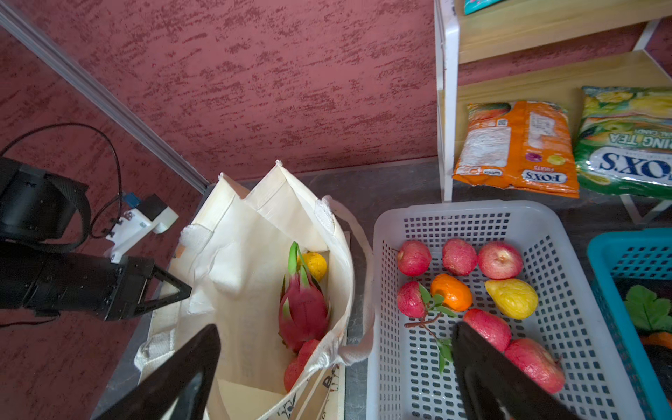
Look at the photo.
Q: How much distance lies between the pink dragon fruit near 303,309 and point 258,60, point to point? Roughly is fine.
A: 458 millimetres
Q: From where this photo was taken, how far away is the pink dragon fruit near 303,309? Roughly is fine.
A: 394 millimetres
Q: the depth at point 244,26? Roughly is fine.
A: 430 millimetres
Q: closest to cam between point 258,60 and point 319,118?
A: Point 258,60
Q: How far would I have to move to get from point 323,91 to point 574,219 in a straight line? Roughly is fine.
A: 527 millimetres
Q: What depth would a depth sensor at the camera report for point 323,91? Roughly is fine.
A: 513 millimetres
